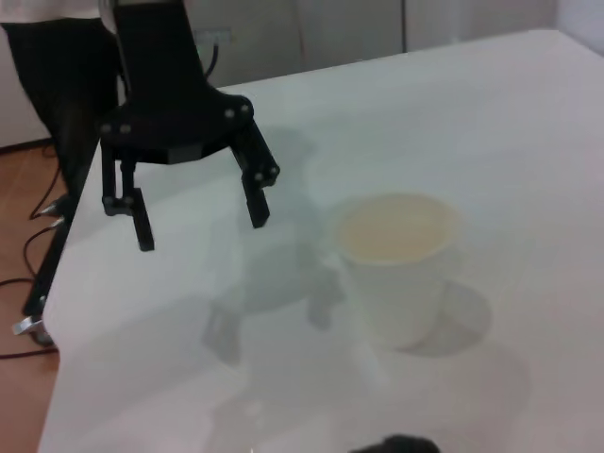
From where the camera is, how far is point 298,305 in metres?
0.424

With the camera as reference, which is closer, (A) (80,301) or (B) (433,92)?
(A) (80,301)

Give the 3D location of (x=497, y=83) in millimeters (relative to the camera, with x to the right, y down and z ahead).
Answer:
(225, -172, 683)

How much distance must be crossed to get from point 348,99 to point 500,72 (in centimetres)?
19.2

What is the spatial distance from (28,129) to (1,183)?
1.239ft

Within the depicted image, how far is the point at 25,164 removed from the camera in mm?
2494

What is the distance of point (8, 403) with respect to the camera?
1.436 m

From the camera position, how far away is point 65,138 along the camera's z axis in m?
1.482

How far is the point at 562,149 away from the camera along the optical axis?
1.822 feet

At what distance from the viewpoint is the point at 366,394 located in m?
0.356

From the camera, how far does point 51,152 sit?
8.373ft

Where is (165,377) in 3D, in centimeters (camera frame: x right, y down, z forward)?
(-9.5, 10.0, 38.4)

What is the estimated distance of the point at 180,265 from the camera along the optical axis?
0.477m

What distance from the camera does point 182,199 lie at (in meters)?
0.558

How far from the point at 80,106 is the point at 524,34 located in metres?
1.062

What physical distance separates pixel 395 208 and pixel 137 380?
0.207 meters

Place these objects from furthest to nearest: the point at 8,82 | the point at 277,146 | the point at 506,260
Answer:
1. the point at 8,82
2. the point at 277,146
3. the point at 506,260

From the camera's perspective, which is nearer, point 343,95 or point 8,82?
point 343,95

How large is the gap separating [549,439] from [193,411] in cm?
20.9

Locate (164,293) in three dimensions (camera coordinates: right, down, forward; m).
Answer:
(-0.113, 0.051, 0.451)

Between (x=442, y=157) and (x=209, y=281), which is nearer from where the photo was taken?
(x=209, y=281)

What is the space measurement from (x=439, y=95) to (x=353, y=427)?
451mm

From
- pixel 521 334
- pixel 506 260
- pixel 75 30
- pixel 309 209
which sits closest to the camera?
pixel 521 334
